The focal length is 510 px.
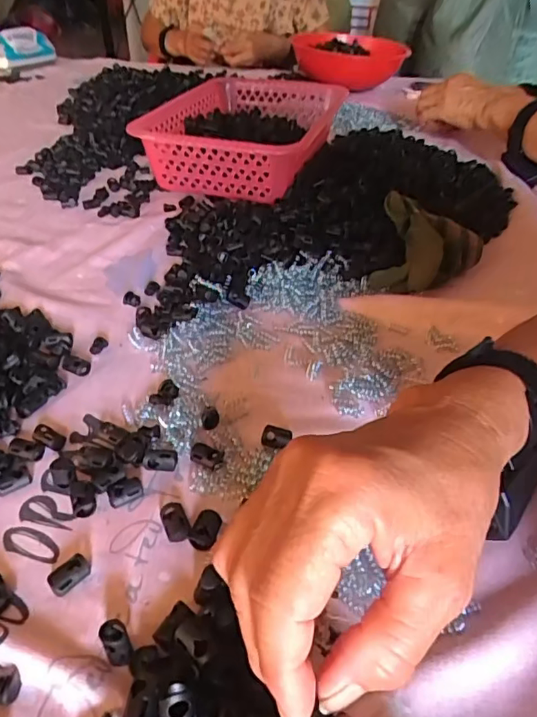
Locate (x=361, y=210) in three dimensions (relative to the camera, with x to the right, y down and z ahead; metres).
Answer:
(0.101, -0.160, 0.553)

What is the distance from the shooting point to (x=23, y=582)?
263mm

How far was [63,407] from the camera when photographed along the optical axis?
35.5cm

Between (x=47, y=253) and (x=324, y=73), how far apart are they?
0.681 m

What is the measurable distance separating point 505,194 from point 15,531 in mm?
632

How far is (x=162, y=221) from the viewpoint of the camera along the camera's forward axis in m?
0.571

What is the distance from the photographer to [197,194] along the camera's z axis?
0.607 meters

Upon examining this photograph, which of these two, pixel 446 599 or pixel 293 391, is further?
pixel 293 391

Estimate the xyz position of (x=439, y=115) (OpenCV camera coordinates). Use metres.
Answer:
(0.253, -0.359, 0.752)

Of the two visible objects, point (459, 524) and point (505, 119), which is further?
point (505, 119)

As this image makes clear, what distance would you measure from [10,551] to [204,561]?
10.6 centimetres

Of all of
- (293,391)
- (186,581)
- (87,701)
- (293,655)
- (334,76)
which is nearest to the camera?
(293,655)

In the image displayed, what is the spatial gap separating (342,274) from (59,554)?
0.331 m

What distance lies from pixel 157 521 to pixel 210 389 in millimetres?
110

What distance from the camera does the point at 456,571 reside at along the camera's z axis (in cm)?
17.8

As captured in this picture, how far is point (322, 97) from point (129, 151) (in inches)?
11.61

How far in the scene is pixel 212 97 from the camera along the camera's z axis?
2.348ft

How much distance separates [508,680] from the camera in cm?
23.4

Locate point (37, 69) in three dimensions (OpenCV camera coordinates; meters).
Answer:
(-0.490, -0.613, 1.080)

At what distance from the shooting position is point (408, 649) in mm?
171

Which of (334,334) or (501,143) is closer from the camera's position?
(334,334)

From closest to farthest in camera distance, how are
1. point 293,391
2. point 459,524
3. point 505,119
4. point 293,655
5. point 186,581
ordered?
point 293,655 < point 459,524 < point 186,581 < point 293,391 < point 505,119

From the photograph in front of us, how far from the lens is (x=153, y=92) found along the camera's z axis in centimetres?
80.0
